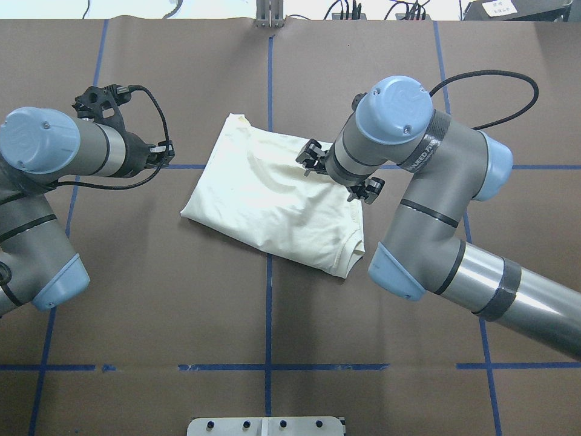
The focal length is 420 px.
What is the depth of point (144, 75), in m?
0.98
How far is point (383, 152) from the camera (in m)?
0.52
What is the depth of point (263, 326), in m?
0.78
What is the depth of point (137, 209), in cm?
86.0
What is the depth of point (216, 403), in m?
0.73
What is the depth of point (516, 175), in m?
0.90
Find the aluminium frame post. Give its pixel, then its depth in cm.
(269, 14), 99.1 cm
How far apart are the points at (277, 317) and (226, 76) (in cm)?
56.0
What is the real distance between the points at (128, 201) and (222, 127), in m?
0.25
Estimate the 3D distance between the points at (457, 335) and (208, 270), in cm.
48.2
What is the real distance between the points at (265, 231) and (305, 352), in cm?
23.7
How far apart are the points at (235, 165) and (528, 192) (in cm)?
61.6
